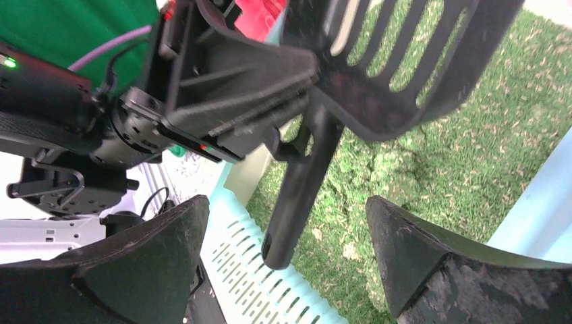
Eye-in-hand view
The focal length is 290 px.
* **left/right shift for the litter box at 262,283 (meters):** left by 0.026
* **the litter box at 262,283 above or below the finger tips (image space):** below
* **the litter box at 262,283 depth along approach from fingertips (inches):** 0.7
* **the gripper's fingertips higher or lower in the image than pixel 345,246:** higher
